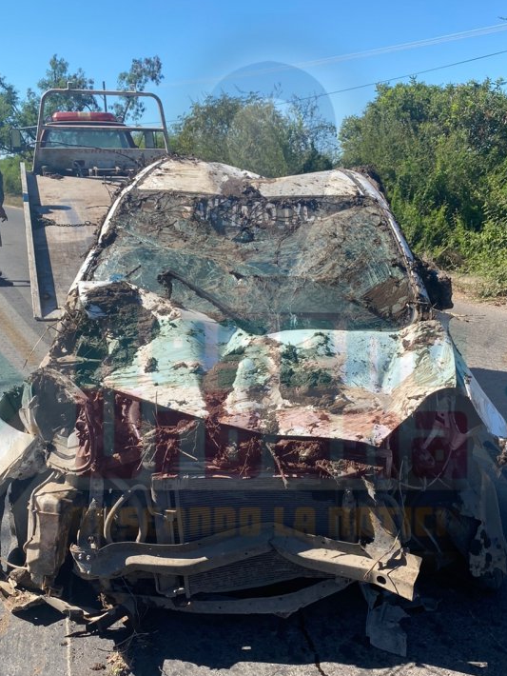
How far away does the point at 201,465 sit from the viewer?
2.76 m

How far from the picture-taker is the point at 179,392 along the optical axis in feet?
9.73

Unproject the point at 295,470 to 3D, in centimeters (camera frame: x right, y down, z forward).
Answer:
(18, 58, 271)

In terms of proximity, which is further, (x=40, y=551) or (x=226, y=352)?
(x=226, y=352)

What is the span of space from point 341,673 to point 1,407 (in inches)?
84.7

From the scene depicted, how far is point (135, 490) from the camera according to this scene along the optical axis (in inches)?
112

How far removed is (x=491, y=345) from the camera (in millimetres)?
7675

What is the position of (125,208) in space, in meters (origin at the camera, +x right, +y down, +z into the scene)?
(-0.93, -0.94, 4.73)

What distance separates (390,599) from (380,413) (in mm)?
959

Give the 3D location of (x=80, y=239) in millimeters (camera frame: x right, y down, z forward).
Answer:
(-1656, -932, 6198)

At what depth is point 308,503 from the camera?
2.81 m

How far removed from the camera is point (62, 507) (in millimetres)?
2809

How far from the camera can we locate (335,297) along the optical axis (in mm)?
3975

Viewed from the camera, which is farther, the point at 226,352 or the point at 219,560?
the point at 226,352

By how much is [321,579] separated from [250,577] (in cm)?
38

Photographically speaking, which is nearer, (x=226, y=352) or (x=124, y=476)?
(x=124, y=476)

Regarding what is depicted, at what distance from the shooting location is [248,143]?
53.8 feet

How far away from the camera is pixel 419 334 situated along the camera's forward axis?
342 cm

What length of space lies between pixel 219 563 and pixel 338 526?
0.57m

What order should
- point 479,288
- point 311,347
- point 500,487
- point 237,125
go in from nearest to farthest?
point 311,347 < point 500,487 < point 479,288 < point 237,125

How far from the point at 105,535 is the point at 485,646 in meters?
1.85

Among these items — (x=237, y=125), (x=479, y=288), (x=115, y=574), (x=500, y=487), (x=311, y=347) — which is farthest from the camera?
(x=237, y=125)

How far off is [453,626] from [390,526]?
0.72m
